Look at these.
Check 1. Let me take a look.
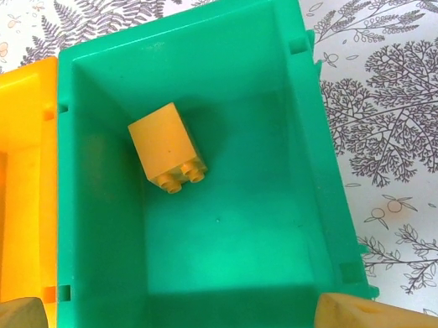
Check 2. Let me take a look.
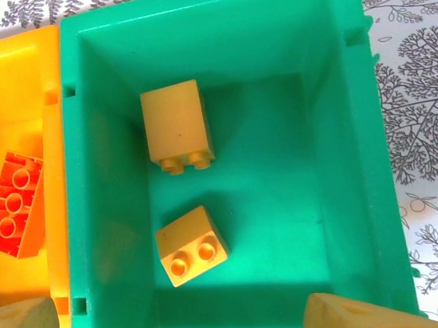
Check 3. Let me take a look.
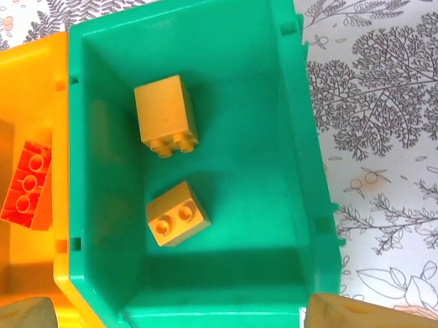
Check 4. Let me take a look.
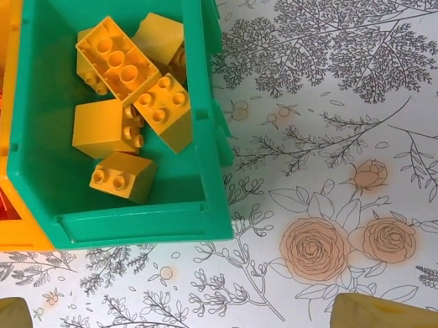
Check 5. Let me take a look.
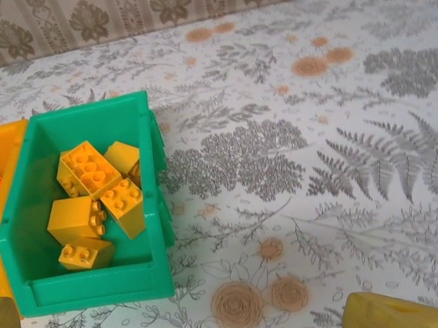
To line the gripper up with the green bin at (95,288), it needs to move 6.1 centimetres to the left.
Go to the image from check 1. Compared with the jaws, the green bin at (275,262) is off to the right.
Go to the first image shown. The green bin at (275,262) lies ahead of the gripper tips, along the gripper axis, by 8.1 centimetres.
